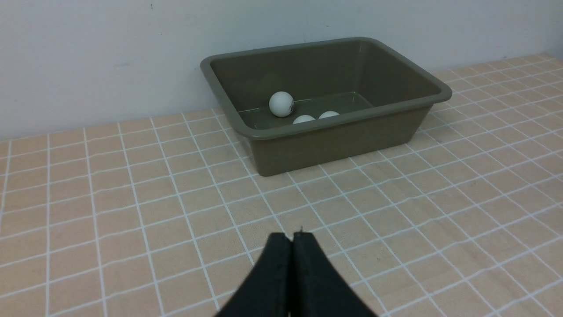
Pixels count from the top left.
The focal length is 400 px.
Question: how wide would u say the white table tennis ball seen at column 282, row 99 is
Give it in millimeters. Leave out the unit.
Answer: 38

Question: How far does the white table tennis ball seen at column 282, row 99 lie from the point of view of this shot? Give it in millimeters. Leave out the unit.
Answer: 614

